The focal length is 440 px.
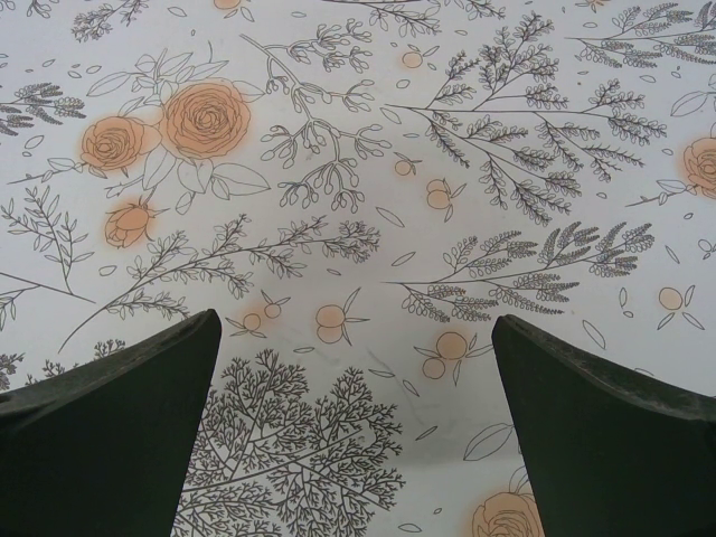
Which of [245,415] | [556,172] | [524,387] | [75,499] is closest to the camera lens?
[75,499]

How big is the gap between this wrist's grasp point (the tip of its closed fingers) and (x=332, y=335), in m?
0.02

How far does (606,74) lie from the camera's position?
19.9 centimetres

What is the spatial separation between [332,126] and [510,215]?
0.09 m

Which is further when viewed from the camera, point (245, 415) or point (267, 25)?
point (267, 25)

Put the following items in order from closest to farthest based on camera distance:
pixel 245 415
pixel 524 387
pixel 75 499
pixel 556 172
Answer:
1. pixel 75 499
2. pixel 524 387
3. pixel 245 415
4. pixel 556 172

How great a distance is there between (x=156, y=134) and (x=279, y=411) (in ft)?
0.42

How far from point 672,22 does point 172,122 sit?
0.24 metres

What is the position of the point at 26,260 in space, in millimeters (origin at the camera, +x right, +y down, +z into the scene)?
(-135, -3, 176)

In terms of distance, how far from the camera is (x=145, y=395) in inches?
3.91

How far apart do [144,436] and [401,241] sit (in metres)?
0.11

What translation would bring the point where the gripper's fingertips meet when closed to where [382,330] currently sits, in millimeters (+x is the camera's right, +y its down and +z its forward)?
(10, 5, 20)

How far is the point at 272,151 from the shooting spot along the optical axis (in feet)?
0.62

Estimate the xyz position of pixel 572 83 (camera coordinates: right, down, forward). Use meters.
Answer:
(0.096, -0.083, 0.198)

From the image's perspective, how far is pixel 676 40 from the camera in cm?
20.4

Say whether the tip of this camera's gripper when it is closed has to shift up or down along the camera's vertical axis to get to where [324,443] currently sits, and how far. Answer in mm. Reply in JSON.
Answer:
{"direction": "down", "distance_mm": 45}

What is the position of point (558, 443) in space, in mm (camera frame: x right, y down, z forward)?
(46, 41, 101)

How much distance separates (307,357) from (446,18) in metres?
0.17

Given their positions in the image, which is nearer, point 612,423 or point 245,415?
point 612,423

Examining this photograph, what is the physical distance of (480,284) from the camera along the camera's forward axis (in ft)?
0.57

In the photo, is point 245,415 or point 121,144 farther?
point 121,144

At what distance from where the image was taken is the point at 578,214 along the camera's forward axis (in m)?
0.18

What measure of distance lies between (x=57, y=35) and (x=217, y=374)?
17.8 cm

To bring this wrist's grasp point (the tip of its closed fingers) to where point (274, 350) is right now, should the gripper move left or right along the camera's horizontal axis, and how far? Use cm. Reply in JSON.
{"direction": "left", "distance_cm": 3.1}

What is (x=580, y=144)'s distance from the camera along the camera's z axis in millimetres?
190

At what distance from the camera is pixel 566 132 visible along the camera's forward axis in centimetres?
19.2

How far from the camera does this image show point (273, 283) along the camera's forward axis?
0.17 m
